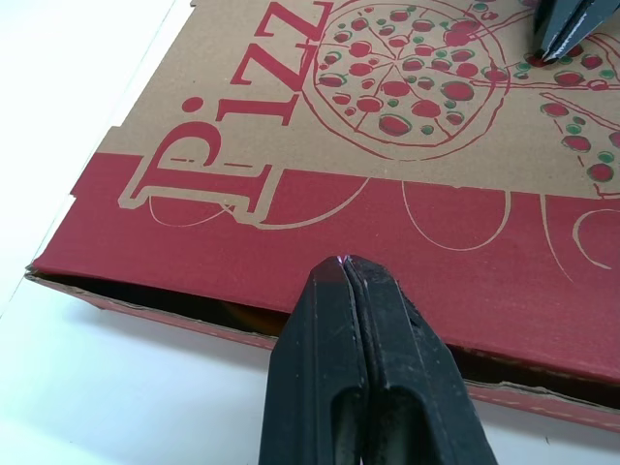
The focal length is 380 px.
<question>i need the depth for the point at (207, 97)</question>
<answer>Looking through the camera, the point at (207, 97) is about 15.1 cm away.</answer>
<question>Report the depth value at the point at (537, 88).</question>
<answer>The camera's distance to the point at (537, 88) comes out to 12.9 cm.</answer>
<question>How far off is the point at (432, 231) from the point at (605, 159)?</question>
<answer>distance from the point at (605, 159) to the point at (432, 231) is roughly 5.7 cm</answer>
